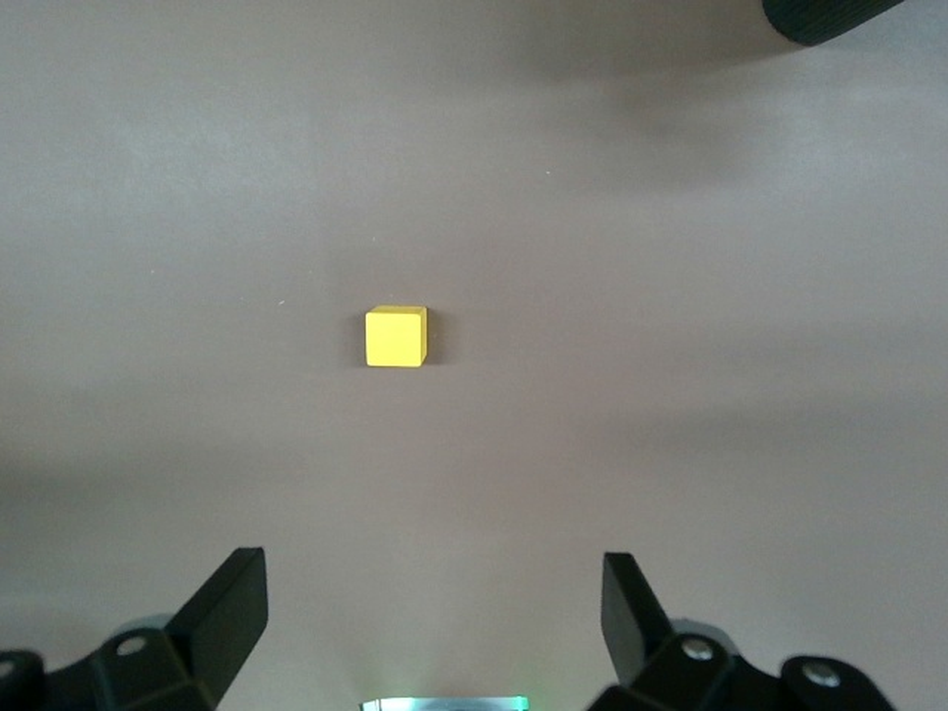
Prompt: Distance and direction, both horizontal and vertical, from the gripper's aim to the yellow block, in cm? Leave out the unit. Use signs: + is right and up.
Response: [-5.9, 4.4]

Prompt: How far forward until the jaws are level with the yellow block, in cm? Leave out the unit.
Response: 35.7

